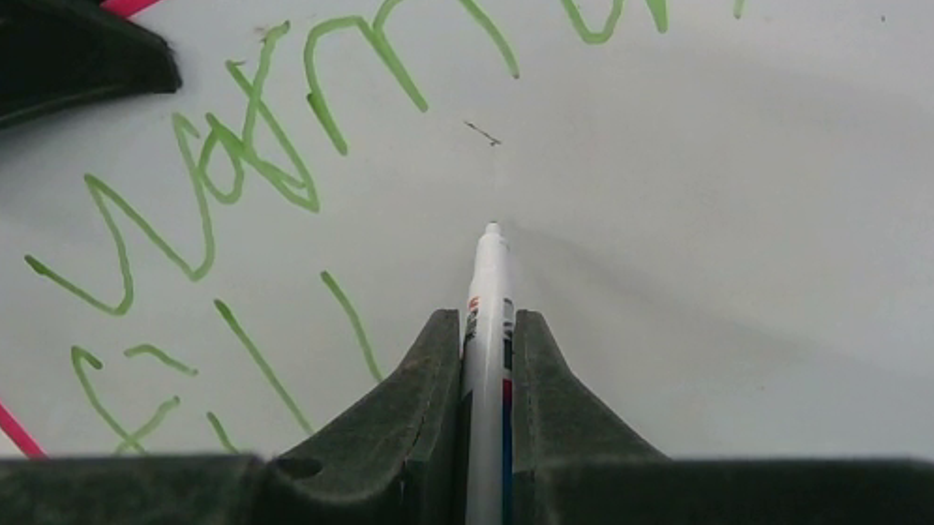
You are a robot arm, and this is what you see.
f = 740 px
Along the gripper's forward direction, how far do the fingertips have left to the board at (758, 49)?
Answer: 0.066 metres in the pointing direction.
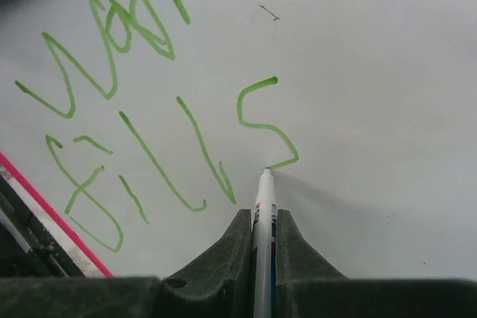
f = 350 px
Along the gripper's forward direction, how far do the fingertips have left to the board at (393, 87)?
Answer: 0.051 metres in the pointing direction.
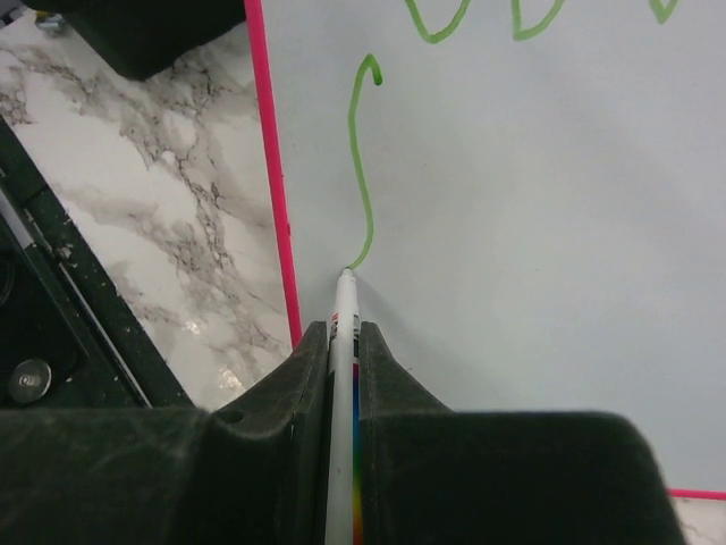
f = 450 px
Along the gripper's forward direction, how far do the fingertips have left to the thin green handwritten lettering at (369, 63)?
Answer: 0.066 metres in the pointing direction.
